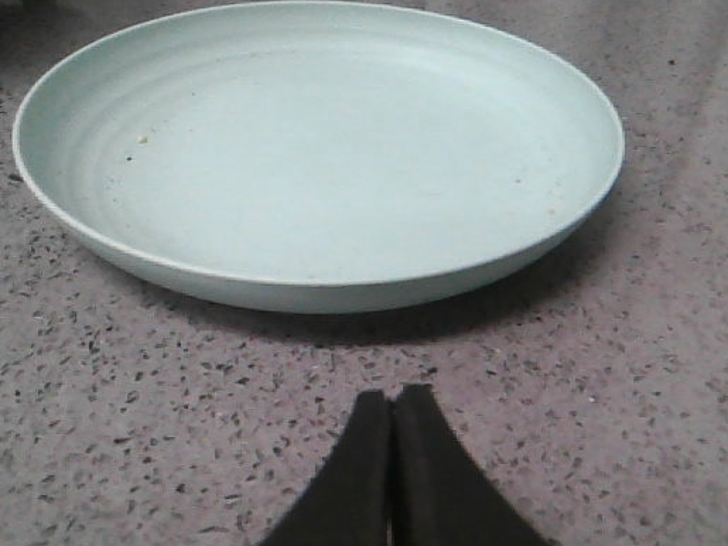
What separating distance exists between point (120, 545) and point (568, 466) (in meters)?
0.10

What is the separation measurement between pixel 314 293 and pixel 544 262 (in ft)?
0.28

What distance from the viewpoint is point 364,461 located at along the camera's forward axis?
0.09 meters

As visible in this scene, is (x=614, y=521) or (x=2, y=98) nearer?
(x=614, y=521)

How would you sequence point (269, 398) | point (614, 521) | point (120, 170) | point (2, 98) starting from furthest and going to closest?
point (2, 98) > point (120, 170) > point (269, 398) > point (614, 521)

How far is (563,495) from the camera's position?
0.16 metres

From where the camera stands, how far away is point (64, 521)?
0.495 feet

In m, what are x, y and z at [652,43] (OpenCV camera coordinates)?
(0.159, -0.127, 0.373)

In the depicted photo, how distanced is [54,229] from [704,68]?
1.023ft

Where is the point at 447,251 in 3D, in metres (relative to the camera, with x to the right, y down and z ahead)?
(0.027, -0.007, 0.219)

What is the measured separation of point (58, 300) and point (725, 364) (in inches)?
7.38

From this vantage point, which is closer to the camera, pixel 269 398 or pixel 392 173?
pixel 269 398

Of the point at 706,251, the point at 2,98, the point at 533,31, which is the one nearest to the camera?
the point at 706,251

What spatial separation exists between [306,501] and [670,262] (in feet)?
0.59

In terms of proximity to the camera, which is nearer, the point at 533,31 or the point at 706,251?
the point at 706,251

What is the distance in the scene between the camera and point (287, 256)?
8.51 inches

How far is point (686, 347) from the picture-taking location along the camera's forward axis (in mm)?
192

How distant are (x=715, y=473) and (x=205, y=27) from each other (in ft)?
0.85

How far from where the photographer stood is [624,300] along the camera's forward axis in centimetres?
20.7

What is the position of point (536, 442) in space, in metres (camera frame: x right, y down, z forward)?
(0.042, 0.041, 0.167)

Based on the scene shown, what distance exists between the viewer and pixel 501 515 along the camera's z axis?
0.08 metres

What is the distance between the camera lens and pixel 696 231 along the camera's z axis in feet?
0.78

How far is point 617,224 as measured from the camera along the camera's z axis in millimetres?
238
